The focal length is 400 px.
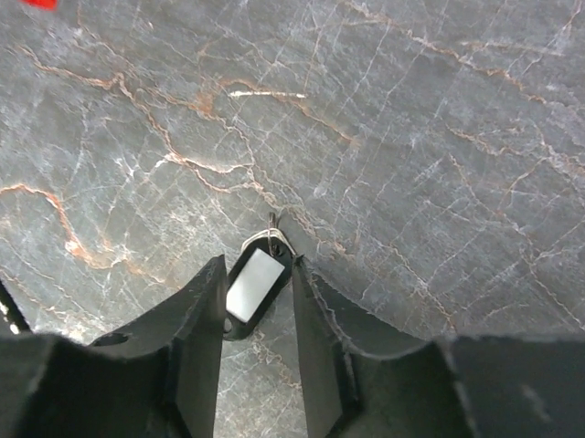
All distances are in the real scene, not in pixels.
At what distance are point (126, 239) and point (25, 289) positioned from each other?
0.061 metres

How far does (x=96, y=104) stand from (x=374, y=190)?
0.444 feet

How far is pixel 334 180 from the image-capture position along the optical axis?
16.4cm

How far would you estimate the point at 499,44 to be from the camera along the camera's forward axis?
0.157 m

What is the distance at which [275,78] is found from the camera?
0.556 feet

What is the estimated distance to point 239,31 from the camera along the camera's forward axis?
173 millimetres

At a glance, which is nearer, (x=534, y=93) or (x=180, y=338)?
(x=180, y=338)

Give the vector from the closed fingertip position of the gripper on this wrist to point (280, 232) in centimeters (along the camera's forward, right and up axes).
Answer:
(1.7, 0.7, 1.2)

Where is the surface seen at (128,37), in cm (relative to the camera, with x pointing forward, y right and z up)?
(18.1, -7.8, 8.6)

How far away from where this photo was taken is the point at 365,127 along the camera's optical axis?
163 mm

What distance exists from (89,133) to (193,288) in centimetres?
11.9

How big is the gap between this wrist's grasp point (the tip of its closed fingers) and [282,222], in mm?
25

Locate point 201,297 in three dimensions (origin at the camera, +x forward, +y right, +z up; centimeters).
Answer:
(9.9, -2.3, -2.0)

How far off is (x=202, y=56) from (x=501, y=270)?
0.152 metres

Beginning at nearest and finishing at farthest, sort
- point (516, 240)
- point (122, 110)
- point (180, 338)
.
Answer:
point (180, 338)
point (516, 240)
point (122, 110)

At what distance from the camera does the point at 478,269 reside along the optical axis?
0.154 meters

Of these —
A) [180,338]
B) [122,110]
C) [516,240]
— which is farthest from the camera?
[122,110]

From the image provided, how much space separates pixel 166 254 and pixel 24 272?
77 mm

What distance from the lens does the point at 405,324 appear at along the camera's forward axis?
6.18 inches

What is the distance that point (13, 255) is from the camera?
0.185m

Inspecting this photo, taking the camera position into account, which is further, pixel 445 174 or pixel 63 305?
pixel 63 305

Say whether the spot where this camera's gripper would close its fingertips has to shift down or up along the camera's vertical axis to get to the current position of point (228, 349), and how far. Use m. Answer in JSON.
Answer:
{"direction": "down", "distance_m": 0.039}

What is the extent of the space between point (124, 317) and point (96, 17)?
0.145 metres

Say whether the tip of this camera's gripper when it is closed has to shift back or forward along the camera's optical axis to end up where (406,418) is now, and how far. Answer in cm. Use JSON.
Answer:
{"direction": "back", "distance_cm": 10.7}

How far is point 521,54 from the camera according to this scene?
0.155 m

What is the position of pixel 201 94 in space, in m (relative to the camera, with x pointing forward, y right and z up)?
(0.174, -0.041, 0.056)
